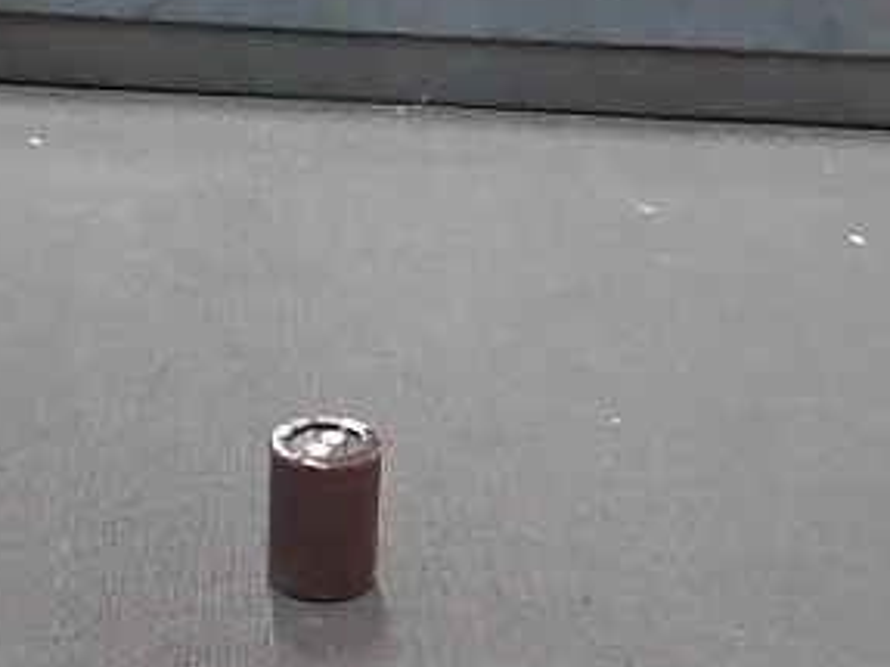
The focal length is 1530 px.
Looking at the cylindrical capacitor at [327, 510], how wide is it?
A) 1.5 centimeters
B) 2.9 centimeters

B) 2.9 centimeters

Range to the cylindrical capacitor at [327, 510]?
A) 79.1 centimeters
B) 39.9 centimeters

B) 39.9 centimeters

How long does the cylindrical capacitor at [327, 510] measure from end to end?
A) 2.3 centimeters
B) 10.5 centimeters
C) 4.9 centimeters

C) 4.9 centimeters

